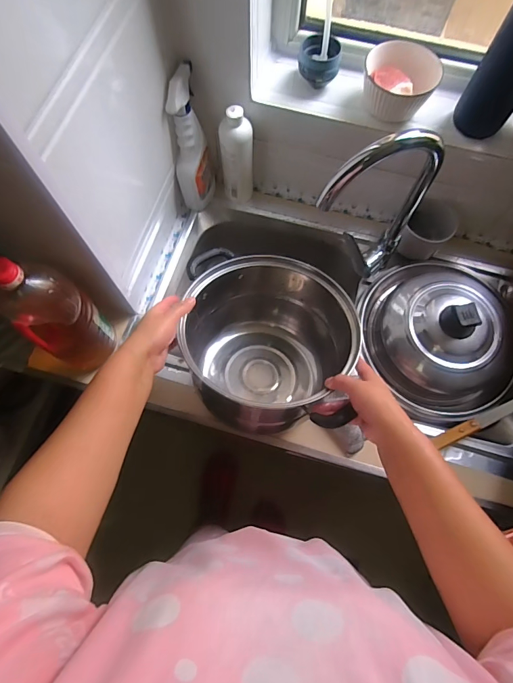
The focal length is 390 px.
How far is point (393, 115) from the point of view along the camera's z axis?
2.171 ft

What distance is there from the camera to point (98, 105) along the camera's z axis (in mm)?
675

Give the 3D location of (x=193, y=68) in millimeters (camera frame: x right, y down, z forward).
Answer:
(-106, -461, 651)

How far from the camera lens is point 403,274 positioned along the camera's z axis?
2.497 ft

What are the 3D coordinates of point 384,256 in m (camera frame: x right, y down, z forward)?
(0.245, -0.163, 0.740)

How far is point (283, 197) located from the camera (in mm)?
861

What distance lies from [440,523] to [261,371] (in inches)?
15.44

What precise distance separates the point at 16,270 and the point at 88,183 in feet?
1.035

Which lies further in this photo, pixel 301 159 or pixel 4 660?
pixel 301 159

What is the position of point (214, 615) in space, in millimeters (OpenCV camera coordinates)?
(-29, 193, 272)

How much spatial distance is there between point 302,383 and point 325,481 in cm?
77.7

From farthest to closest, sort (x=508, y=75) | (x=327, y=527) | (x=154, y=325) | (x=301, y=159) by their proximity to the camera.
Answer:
(x=327, y=527), (x=301, y=159), (x=508, y=75), (x=154, y=325)

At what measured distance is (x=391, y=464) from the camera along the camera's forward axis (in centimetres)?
44.7

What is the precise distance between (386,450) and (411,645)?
209 mm

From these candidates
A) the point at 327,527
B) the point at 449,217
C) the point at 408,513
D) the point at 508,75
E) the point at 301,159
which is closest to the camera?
the point at 408,513

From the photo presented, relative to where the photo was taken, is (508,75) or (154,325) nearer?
(154,325)

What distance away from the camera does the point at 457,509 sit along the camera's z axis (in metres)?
0.397

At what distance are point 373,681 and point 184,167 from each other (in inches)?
30.39

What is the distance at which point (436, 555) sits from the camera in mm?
396

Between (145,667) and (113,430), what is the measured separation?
0.781ft

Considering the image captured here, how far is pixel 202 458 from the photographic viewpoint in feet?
4.342

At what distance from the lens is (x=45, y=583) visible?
306 mm
